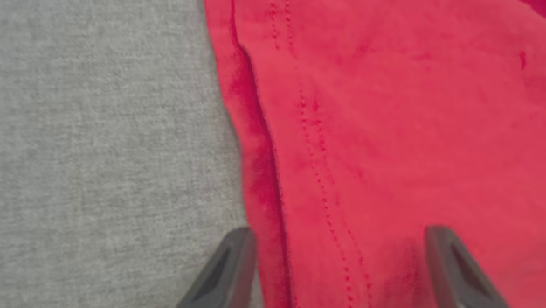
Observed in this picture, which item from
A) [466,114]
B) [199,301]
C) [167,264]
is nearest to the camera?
[199,301]

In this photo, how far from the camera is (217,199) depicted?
0.392 ft

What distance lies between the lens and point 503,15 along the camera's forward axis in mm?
158

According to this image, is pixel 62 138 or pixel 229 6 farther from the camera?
pixel 229 6

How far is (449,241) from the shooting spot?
91 millimetres

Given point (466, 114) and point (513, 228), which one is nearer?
point (513, 228)

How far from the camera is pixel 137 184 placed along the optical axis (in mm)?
119

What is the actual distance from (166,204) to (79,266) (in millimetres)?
25

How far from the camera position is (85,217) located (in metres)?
0.113

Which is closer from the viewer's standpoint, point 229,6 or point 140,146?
point 140,146

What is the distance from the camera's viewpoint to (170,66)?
0.137 meters

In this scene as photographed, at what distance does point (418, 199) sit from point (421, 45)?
0.060m

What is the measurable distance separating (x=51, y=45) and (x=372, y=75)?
9.4 cm

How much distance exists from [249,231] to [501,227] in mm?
73

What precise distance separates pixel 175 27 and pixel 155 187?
0.054 m

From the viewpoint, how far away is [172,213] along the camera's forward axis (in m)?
0.116

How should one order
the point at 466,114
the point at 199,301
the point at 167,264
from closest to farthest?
the point at 199,301, the point at 167,264, the point at 466,114

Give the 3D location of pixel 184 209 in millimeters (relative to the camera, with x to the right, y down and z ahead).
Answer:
(-23, 15, 117)

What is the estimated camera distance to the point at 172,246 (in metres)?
0.113

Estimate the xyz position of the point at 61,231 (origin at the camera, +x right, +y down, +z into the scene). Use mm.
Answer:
(-50, 19, 111)

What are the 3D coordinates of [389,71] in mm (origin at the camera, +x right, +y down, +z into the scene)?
(39, -28, 144)

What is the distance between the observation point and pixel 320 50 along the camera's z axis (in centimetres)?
14.3
